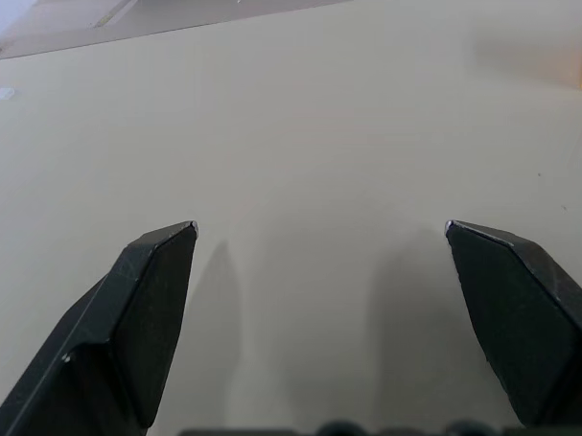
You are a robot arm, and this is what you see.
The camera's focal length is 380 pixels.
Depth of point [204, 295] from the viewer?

115 millimeters

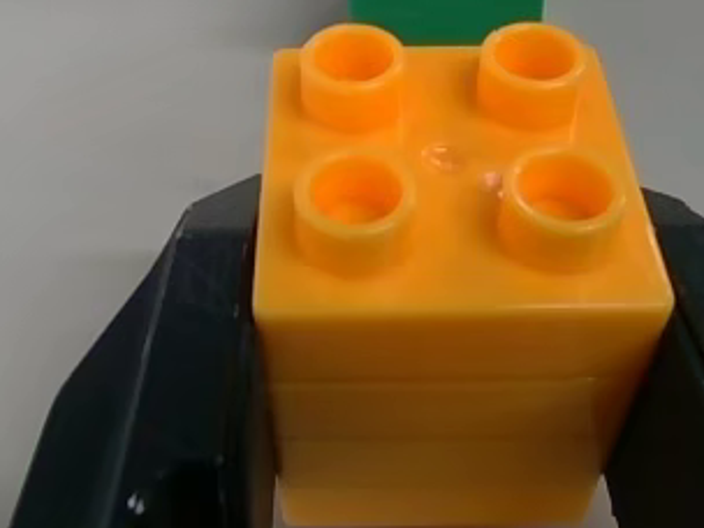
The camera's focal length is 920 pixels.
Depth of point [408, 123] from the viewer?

81 millimeters

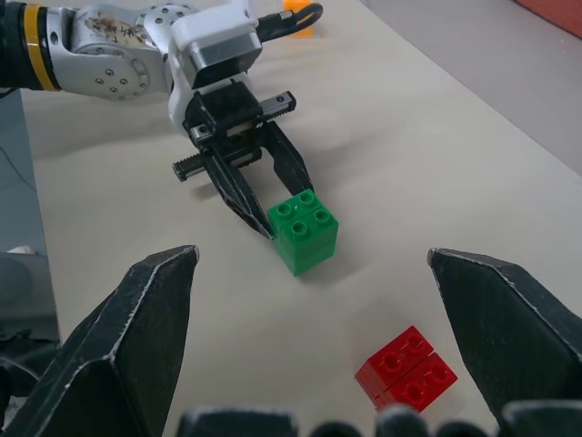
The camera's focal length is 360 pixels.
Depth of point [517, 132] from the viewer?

314 millimeters

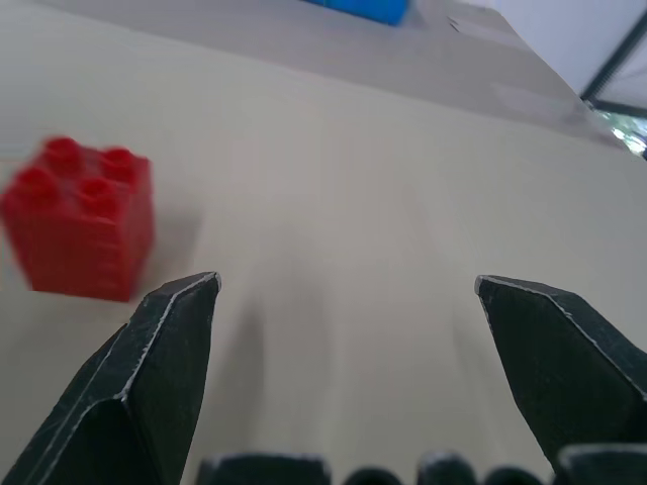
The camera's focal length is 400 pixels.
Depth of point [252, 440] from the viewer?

106 millimeters

